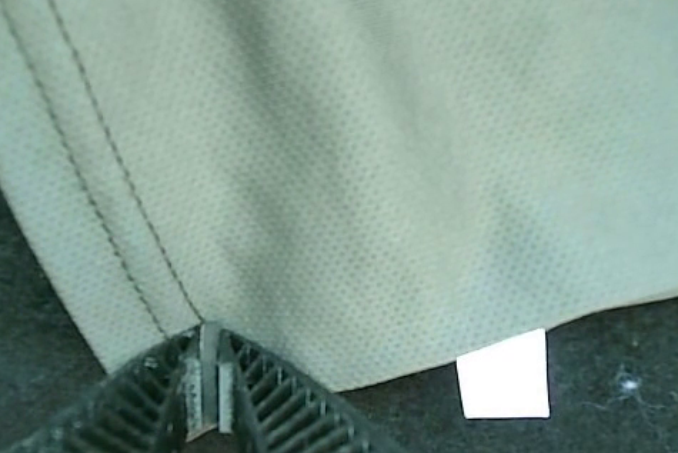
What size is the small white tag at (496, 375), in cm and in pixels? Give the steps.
Real size: about 1.9 cm
Endpoints: (459, 377), (546, 373)
Size in the image = sqrt((546 - 459)^2 + (377 - 373)^2) = 87 px
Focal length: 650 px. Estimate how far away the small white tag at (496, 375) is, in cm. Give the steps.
Distance from the camera = focal length * real size / size in the image = 650 * 1.9 / 87 = 14.2 cm
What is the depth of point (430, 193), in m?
0.14
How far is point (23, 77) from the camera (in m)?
0.13
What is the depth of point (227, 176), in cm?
14.1
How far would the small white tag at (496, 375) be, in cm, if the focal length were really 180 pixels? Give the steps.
Distance from the camera = focal length * real size / size in the image = 180 * 1.9 / 87 = 3.9 cm
